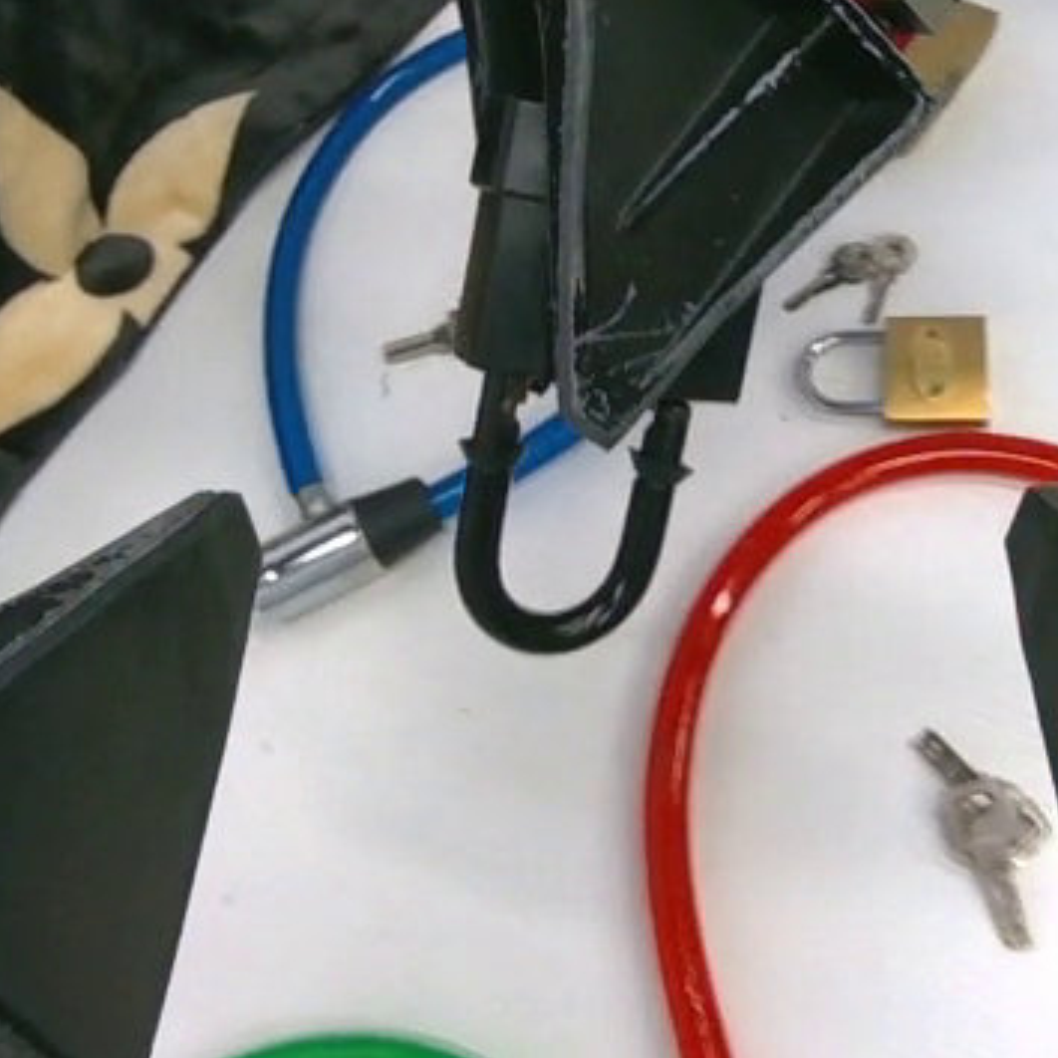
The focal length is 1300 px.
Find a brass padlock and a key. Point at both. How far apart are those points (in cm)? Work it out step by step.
Brass padlock: at (936, 393), depth ≈ 39.1 cm
Key: at (892, 252), depth ≈ 42.8 cm
Gap in the image plane ≈ 4.6 cm
Depth gap = 42.8 - 39.1 = 3.7 cm
Distance = √(gap in the image plane² + depth gap²) = √(4.6² + 3.7²) = 5.9 cm
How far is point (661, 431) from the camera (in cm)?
24.0
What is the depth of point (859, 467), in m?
0.384
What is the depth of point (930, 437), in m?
0.387
